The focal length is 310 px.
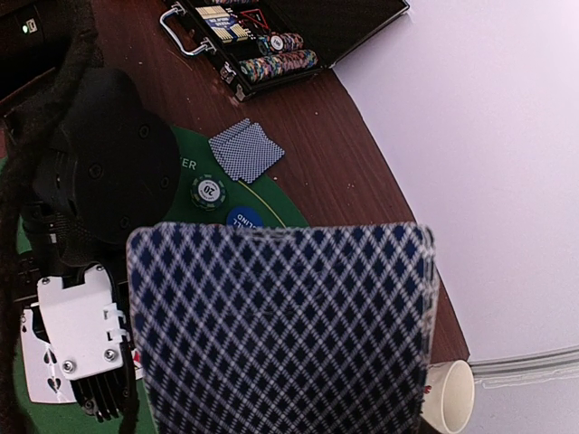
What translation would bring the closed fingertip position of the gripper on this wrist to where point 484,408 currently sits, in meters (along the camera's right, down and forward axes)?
(0.386, 0.339, 0.361)

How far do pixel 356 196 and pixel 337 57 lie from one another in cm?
26.7

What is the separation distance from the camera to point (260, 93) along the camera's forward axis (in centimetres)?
44.6

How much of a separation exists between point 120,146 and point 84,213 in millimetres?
29

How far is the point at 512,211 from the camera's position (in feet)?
1.501

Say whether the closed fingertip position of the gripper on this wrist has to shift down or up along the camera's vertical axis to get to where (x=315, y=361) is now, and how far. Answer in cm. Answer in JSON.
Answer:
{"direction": "up", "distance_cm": 2.8}

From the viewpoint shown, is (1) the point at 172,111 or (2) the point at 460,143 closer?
(1) the point at 172,111

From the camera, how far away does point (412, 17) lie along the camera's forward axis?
1.548 feet

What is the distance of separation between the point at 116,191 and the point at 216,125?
1.005 ft

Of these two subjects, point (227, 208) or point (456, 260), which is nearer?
point (227, 208)

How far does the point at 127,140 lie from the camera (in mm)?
105

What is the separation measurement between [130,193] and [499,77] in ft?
1.838

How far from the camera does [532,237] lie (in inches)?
17.32

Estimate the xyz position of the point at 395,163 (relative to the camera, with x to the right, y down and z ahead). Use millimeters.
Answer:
(209, -106, 599)

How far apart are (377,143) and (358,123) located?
0.059 m

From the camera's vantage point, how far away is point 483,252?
1.693ft

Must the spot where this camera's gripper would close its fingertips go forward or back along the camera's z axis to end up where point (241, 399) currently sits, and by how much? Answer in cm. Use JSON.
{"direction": "back", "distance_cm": 4.5}

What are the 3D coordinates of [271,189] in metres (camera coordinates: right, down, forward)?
(-0.029, -0.033, 0.404)

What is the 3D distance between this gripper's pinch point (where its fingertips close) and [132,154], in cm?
10.4

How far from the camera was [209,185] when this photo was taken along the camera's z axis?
1.104 feet

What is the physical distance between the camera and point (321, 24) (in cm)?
50.8

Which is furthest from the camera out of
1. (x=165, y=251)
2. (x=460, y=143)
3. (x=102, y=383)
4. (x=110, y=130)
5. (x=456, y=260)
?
(x=456, y=260)

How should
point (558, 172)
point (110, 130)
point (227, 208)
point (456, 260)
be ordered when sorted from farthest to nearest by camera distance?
point (456, 260) > point (558, 172) > point (227, 208) > point (110, 130)

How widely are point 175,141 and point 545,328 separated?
0.696m

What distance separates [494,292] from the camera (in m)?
0.516

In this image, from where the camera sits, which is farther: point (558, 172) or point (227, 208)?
point (558, 172)

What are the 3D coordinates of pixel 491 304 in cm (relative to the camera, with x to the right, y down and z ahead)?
(40.8, 18.4, 52.3)
